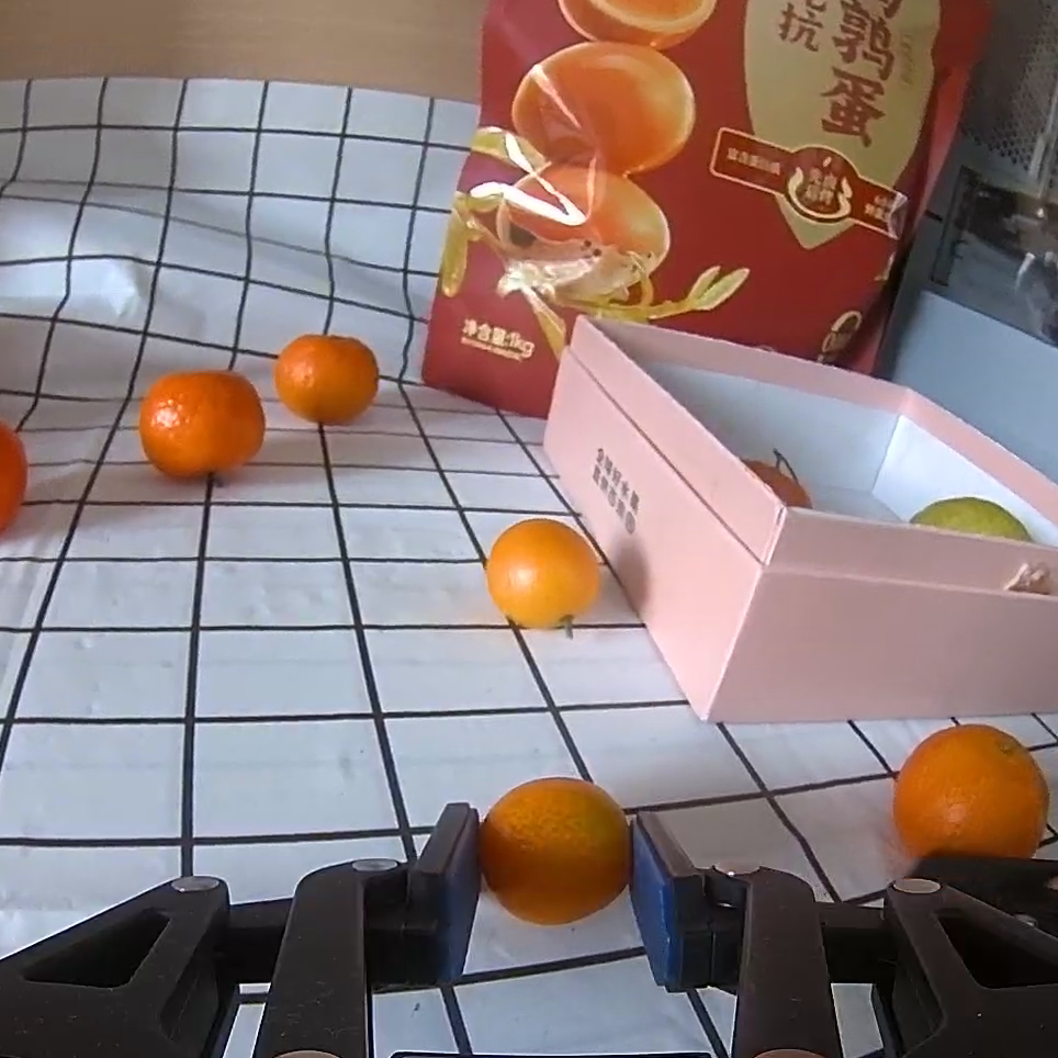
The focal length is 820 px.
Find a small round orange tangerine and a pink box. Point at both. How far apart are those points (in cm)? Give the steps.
Small round orange tangerine: at (553, 848), depth ≈ 13.6 cm
Pink box: at (828, 610), depth ≈ 21.3 cm
Offset in the image plane ≈ 8.6 cm
Depth offset = 21.3 − 13.6 = 7.7 cm
Straight-line distance = √(offset in the image plane² + depth offset²) = √(8.6² + 7.7²) = 11.5 cm
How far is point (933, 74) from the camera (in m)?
0.337
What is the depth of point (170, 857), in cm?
15.1
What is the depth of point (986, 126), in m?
0.383
